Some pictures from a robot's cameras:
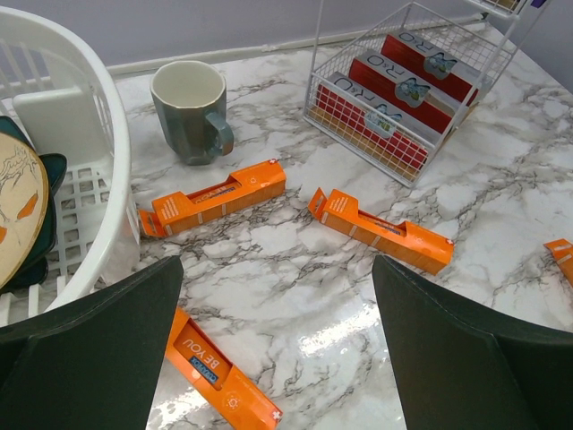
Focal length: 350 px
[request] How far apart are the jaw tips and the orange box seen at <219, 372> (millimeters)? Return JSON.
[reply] {"answer_mm": 217}
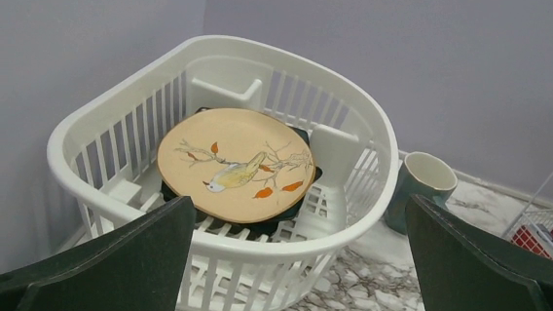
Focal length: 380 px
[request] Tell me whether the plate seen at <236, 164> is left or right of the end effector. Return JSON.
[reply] {"answer": "left"}
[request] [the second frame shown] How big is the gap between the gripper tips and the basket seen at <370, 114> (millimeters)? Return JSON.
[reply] {"answer_mm": 428}
